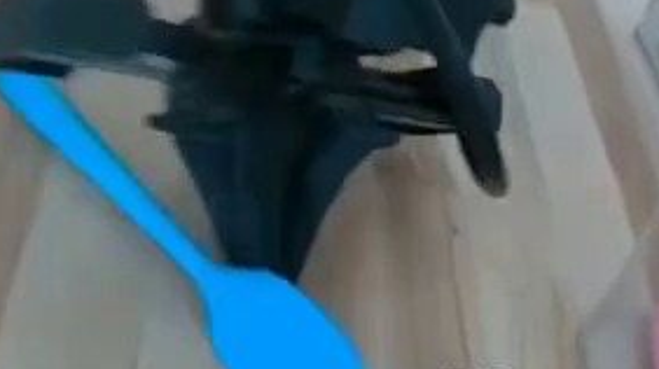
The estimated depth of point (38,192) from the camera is 29.5 centimetres.
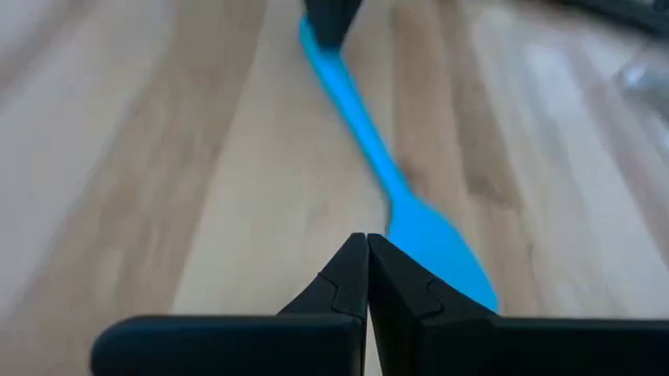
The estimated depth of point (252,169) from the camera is 16.2 centimetres.
